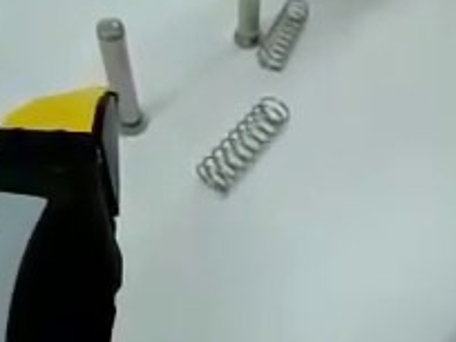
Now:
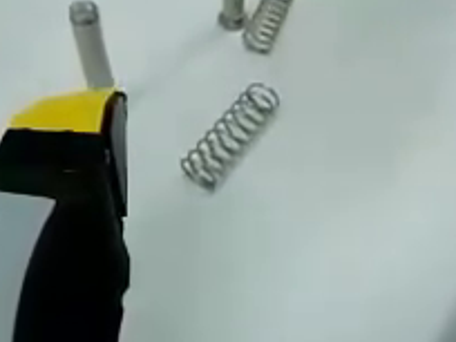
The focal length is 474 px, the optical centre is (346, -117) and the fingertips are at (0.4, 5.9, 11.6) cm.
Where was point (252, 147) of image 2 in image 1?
[264, 155]
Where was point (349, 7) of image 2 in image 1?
[360, 28]
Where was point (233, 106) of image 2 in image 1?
[246, 117]
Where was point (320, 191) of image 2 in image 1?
[327, 198]
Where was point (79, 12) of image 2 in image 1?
[105, 29]
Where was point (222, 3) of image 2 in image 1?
[238, 22]
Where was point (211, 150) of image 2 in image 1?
[225, 158]
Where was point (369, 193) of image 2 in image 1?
[375, 201]
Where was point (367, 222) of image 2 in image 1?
[372, 228]
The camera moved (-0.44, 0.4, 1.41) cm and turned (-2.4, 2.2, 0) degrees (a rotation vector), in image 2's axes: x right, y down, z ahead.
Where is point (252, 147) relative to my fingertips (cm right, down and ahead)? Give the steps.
Same point in image 1: (264, 155)
Lens distortion: too large to triangulate
Depth ≈ 16.9 cm
Right of the camera ≈ -3.8 cm
Down from the camera ≈ 10.8 cm
Offset = (right, down, depth) − fingertips = (-3.8, 10.8, 16.9) − (0.4, 5.9, 11.6) = (-4.2, 4.9, 5.3) cm
Between the fingers? no
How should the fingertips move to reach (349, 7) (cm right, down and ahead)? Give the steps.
Same point in image 1: (360, 28)
Lens distortion: small
With the camera's turn undone = (360, 28) rotated by (2.4, -2.2, 0) degrees = (342, 6)
Parallax in x = 342 − 349 = -7 px, too small to triangulate
Depth ≈ 26.9 cm
Right of the camera ≈ 0.2 cm
Down from the camera ≈ 7.3 cm
Offset = (right, down, depth) − fingertips = (0.2, 7.3, 26.9) − (0.4, 5.9, 11.6) = (-0.2, 1.4, 15.3) cm
Between the fingers? no
